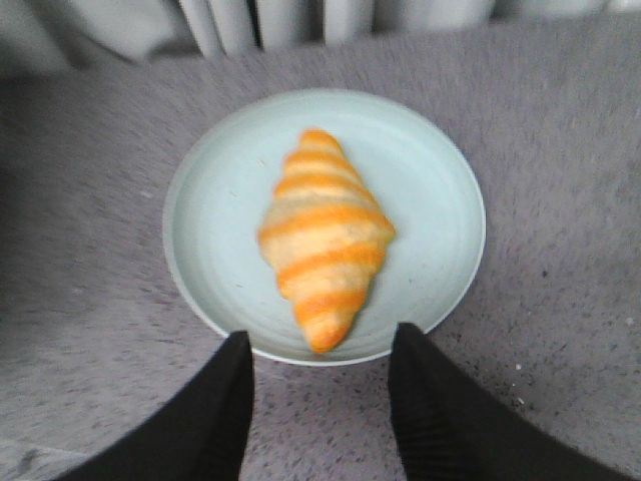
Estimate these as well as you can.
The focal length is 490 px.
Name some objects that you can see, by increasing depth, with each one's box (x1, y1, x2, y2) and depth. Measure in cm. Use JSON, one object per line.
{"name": "croissant", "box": [257, 129, 396, 353], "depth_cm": 28.9}
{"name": "light blue plate", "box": [163, 90, 485, 366], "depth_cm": 35.3}

